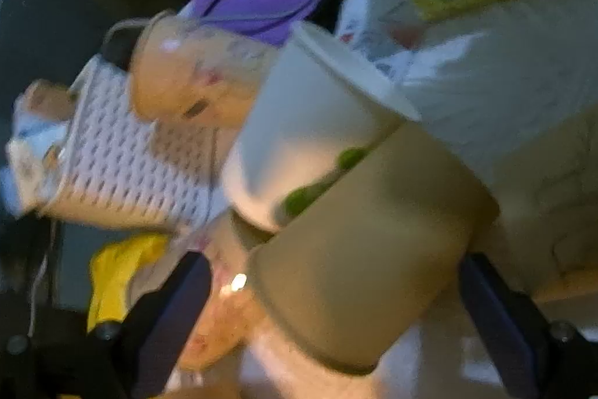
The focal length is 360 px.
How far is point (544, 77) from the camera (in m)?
0.142
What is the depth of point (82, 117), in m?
0.182
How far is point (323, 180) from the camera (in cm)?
14.7
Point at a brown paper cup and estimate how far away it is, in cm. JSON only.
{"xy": [362, 263], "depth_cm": 10.7}
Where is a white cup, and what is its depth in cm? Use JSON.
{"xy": [323, 101], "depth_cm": 13.6}
